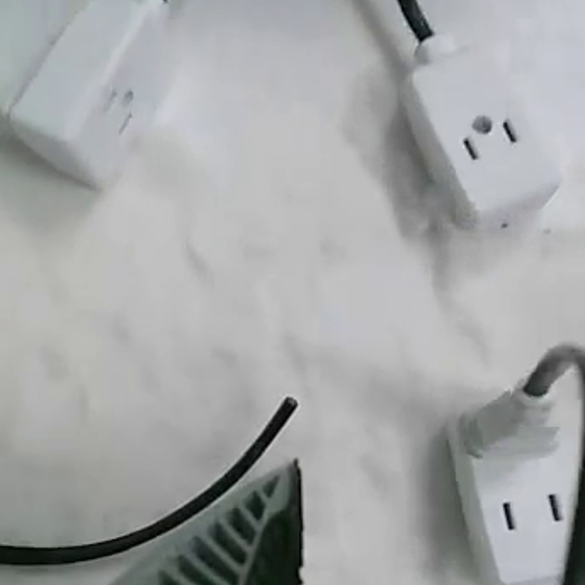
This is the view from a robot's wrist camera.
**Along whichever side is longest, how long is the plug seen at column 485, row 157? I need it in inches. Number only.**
2.2

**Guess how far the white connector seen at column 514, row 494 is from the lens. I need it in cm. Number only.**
20.8

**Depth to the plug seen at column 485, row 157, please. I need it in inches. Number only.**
8.3

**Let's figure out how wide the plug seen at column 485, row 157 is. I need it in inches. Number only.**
1.2

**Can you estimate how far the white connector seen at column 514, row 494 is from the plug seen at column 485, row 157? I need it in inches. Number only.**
3.6

